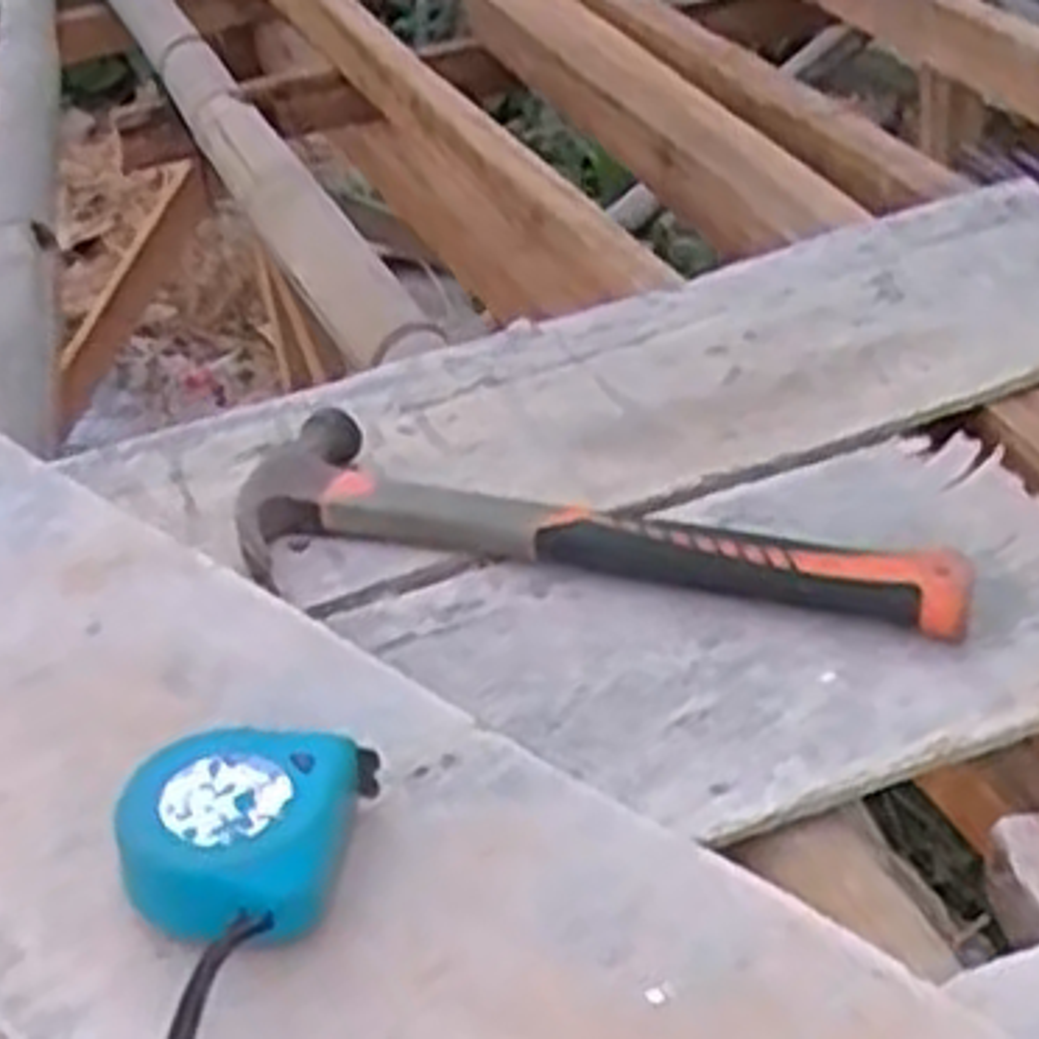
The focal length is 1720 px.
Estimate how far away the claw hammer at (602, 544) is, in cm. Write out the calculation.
Edges: (233, 511), (971, 572)
Physical span across the view ≈ 32.4 cm
Span in pixels = √((971 - 233)² + (572 - 511)²) = 741 px
Distance from the camera = focal length × physical span / span in pixels = 1720 × 32.4 / 741 = 75.2 cm
